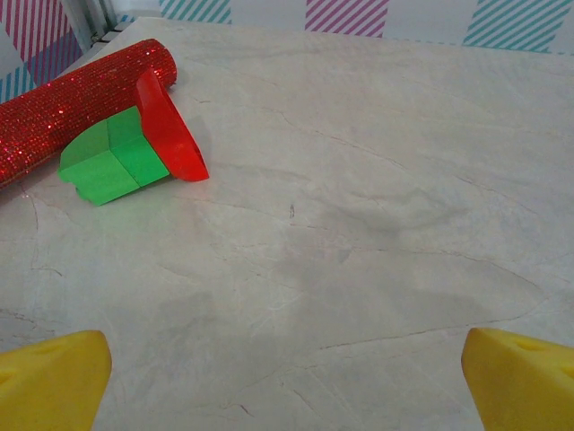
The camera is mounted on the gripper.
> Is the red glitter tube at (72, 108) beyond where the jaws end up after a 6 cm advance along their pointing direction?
yes
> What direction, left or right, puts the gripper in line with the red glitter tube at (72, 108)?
left
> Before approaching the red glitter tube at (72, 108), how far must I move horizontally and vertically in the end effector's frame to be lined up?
13.3 cm left, 3.7 cm up
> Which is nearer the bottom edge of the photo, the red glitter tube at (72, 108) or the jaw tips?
the jaw tips
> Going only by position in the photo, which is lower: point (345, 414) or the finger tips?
point (345, 414)
